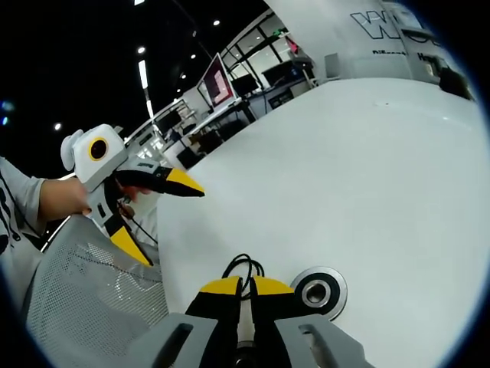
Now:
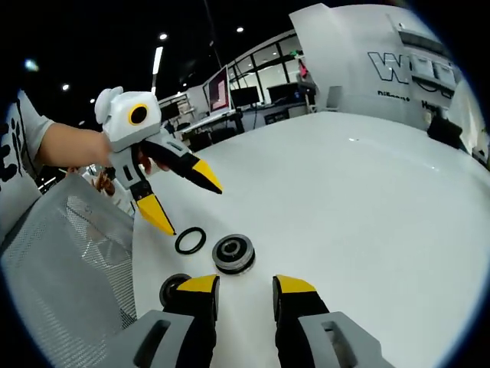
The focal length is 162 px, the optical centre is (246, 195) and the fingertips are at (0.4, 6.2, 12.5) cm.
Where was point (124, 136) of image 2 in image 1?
[92, 175]
